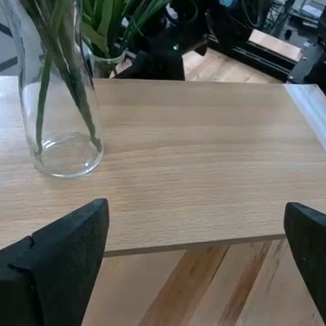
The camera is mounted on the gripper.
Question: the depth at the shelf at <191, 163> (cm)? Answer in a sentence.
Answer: Seen from the camera, the shelf at <191, 163> lies at a depth of 26.2 cm.

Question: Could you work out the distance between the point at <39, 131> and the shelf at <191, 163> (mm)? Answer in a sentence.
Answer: The segment joining the point at <39, 131> and the shelf at <191, 163> has a length of 126 mm.

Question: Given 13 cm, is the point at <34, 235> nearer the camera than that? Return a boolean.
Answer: true

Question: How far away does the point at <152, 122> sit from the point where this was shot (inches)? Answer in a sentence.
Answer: Measured from the camera, the point at <152, 122> is 11.4 in away.

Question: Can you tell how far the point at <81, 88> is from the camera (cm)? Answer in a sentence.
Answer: The estimated depth of the point at <81, 88> from the camera is 20.2 cm.

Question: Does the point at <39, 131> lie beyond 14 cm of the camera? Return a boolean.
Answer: true

